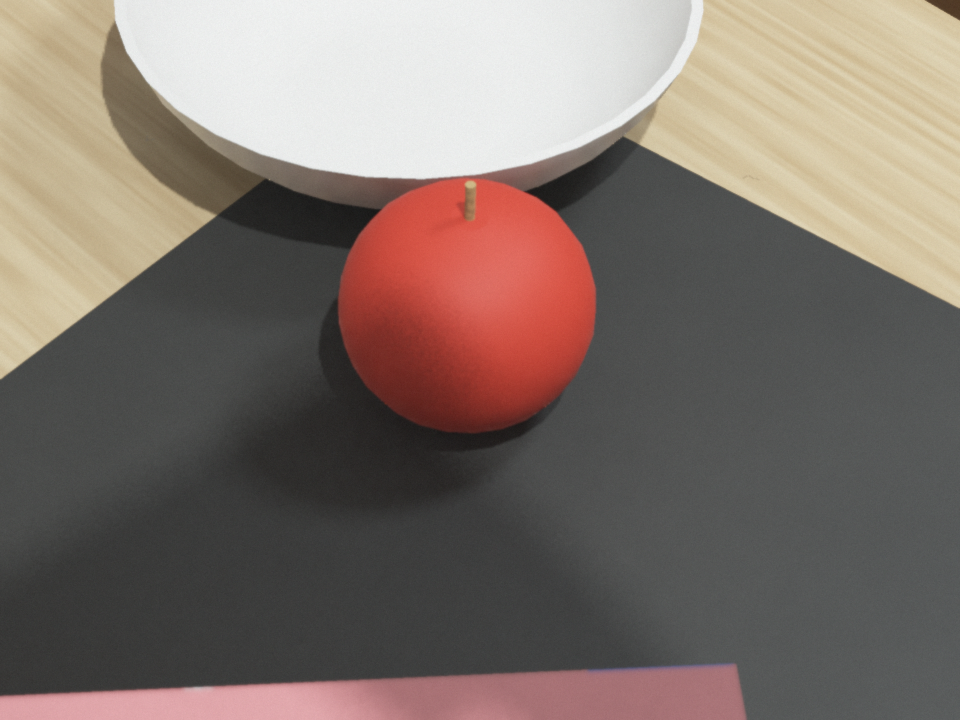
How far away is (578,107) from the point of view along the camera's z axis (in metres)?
0.63

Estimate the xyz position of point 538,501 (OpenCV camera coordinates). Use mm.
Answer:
(14, 34, 538)

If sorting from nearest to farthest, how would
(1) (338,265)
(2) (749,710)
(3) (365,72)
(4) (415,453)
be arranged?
(2) (749,710)
(4) (415,453)
(1) (338,265)
(3) (365,72)

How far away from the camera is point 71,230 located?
601mm

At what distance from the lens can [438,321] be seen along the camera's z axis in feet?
1.69

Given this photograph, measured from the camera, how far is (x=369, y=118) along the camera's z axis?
0.63m

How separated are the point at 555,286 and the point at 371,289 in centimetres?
4.3

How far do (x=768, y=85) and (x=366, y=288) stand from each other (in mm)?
179

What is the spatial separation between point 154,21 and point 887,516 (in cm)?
24.0

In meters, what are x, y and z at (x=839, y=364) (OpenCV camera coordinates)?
(0.091, 0.001, 0.573)

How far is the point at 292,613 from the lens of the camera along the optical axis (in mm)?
513

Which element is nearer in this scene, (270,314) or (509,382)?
(509,382)

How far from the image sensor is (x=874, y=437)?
1.822 ft

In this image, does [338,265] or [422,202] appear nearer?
[422,202]

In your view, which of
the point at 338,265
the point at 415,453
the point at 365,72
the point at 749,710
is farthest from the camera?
the point at 365,72

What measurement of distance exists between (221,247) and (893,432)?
181 mm

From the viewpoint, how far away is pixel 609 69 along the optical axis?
632 mm

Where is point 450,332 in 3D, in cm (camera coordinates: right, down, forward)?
(-0.7, -0.6, 51.4)

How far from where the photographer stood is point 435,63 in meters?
0.65

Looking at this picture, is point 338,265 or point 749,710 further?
point 338,265

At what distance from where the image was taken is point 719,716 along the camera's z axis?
10.67 inches

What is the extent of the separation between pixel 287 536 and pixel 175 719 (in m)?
0.26

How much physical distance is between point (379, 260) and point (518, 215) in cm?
3.4
